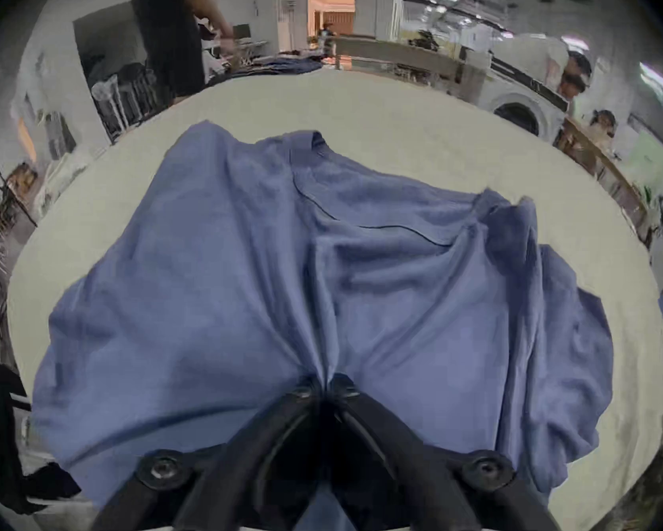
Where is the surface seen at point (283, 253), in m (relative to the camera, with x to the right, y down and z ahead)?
(-0.033, -0.008, 0.153)

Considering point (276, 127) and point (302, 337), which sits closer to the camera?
point (302, 337)

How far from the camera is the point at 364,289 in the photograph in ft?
0.539

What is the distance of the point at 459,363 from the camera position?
0.164 m

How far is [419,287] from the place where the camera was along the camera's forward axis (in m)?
0.172

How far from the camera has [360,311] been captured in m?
0.156

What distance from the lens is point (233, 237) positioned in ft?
0.506

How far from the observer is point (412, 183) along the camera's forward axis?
0.196 metres

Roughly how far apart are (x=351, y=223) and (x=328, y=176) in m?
0.056

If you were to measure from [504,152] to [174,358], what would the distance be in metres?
0.536

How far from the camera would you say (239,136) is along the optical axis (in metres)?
0.241

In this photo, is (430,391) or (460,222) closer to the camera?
(430,391)

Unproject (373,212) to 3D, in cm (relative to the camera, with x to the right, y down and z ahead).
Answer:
(3.6, -4.6, 19.0)

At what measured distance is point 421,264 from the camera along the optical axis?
6.89 inches

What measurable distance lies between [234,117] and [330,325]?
0.345 metres

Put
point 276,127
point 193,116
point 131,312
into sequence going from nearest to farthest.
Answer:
point 131,312
point 276,127
point 193,116

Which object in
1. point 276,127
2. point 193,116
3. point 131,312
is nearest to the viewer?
point 131,312

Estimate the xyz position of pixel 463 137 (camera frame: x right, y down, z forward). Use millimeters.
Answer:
(220, -216, 299)

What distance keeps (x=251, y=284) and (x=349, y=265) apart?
0.238 feet

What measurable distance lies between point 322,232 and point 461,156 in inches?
9.02

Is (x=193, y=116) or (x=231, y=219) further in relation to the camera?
(x=193, y=116)

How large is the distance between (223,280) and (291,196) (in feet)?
0.276

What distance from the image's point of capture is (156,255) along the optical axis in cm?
14.8
